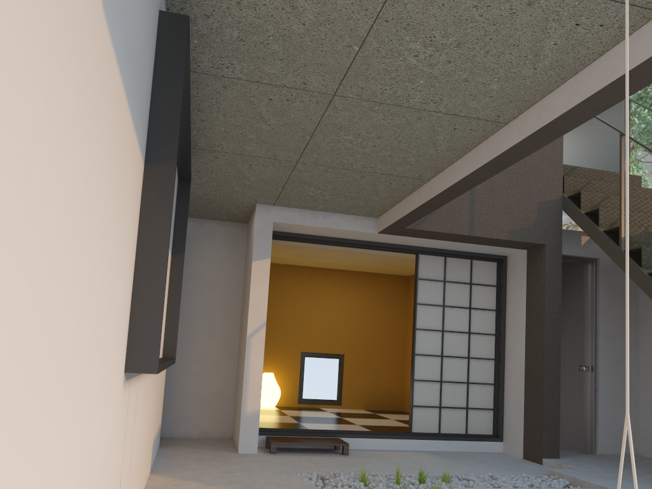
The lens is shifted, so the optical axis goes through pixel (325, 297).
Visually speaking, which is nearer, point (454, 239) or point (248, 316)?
point (248, 316)

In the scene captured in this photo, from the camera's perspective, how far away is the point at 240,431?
482cm

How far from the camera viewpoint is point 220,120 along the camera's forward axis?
129 inches

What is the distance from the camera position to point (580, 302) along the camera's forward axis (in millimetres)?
5829

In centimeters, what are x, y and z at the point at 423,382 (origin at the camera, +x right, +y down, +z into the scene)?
(99, 86, 573)

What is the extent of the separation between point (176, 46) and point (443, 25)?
1044mm

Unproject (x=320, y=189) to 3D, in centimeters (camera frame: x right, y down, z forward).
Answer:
(-4, -87, 450)

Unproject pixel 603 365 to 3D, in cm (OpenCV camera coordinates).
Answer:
(281, 68, 570)

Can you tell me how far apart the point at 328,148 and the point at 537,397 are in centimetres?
318

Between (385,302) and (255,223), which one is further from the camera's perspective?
(385,302)

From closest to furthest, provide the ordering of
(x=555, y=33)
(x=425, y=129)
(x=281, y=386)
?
(x=555, y=33) → (x=425, y=129) → (x=281, y=386)

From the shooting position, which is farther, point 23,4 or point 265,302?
point 265,302

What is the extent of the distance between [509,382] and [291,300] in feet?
11.6

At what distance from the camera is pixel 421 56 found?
2472mm

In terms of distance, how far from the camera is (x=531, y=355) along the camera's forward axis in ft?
17.7

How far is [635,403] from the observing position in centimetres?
574

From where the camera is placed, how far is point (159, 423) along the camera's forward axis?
4.50 metres

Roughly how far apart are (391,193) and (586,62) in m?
2.14

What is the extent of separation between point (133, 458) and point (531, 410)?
4.02 m

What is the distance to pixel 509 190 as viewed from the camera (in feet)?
17.3

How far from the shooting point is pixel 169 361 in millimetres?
2806

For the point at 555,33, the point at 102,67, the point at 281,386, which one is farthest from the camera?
the point at 281,386

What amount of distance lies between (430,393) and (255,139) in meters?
3.32
